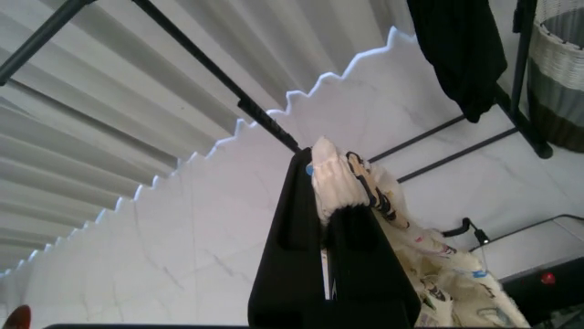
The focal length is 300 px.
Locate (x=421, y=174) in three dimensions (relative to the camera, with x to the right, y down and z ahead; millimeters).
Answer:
(521, 22, 1159)

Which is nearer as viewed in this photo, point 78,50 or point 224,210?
point 78,50

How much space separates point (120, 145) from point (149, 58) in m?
0.574

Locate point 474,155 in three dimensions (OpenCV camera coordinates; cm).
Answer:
(69.3, -4.7, 109.0)

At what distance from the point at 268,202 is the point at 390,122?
0.672m

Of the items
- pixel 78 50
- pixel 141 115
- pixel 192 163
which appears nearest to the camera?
pixel 78 50

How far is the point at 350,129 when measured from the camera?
1.380 meters

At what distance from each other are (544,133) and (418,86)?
0.493m

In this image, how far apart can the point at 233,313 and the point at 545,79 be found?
1387 millimetres

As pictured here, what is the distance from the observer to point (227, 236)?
147.8cm

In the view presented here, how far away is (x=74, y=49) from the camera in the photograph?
101.9 cm

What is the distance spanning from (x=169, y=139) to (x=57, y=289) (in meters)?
1.378

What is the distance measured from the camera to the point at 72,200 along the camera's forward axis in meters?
1.779

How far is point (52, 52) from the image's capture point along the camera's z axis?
1010 mm

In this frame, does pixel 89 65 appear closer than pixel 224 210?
Yes

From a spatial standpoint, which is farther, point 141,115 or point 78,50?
point 141,115

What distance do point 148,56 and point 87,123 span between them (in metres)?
0.479

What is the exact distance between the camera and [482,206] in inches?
40.26

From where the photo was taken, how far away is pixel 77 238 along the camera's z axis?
2027 millimetres

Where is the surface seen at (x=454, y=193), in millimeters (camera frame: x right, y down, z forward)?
(609, 90, 1077)

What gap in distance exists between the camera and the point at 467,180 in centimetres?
107.2

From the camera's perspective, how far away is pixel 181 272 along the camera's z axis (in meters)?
1.525

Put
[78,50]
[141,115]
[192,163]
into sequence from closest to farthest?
[78,50] < [141,115] < [192,163]
